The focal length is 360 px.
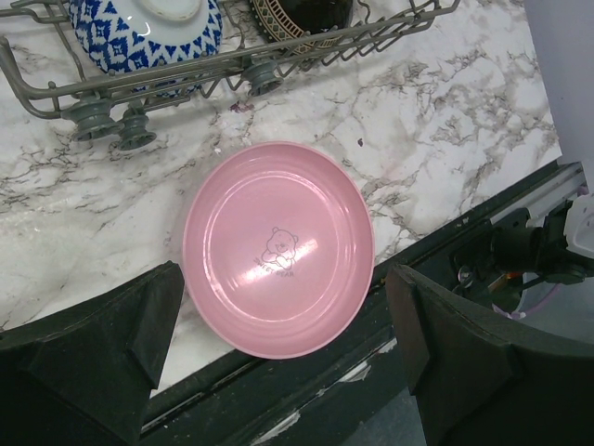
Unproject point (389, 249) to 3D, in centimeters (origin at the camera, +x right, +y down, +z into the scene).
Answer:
(10.7, 2.6, 43.6)

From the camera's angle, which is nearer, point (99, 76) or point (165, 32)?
point (165, 32)

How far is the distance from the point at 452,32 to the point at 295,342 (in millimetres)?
483

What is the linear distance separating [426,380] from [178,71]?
224 millimetres

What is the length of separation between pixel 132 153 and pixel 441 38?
1.463 ft

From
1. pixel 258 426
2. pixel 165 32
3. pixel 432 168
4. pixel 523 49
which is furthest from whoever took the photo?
pixel 523 49

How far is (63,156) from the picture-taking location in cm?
27.6

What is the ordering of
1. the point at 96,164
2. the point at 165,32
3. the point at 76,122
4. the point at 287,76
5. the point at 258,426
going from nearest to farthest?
the point at 76,122, the point at 165,32, the point at 96,164, the point at 258,426, the point at 287,76

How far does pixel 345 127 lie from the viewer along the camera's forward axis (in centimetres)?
41.3

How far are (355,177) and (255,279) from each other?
0.17m

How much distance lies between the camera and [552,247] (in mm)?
428

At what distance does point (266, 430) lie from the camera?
343 millimetres

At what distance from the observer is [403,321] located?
0.13 m

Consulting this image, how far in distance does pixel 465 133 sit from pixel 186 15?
41.5 cm

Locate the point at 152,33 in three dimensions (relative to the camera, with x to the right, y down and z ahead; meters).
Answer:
(-0.105, -0.137, 0.256)

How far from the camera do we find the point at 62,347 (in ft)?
0.25

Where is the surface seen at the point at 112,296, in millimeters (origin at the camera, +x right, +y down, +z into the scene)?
(-54, 20, 104)

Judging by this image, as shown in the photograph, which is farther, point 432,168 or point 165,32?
point 432,168

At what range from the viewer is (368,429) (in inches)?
15.82

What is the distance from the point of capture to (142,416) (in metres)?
0.12

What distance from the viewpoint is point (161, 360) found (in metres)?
0.13

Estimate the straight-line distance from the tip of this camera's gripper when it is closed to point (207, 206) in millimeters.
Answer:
185

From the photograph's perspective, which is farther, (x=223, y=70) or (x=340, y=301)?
(x=340, y=301)

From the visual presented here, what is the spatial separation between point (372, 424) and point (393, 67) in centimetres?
42.7

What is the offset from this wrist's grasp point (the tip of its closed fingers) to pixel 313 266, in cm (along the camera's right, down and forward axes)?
(2.0, 2.1, 22.3)

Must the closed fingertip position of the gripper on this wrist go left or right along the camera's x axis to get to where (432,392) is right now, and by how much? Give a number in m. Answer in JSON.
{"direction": "right", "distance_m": 0.045}

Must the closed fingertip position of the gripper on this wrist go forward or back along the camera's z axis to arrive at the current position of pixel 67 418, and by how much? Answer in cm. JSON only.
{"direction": "back", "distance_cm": 7.1}
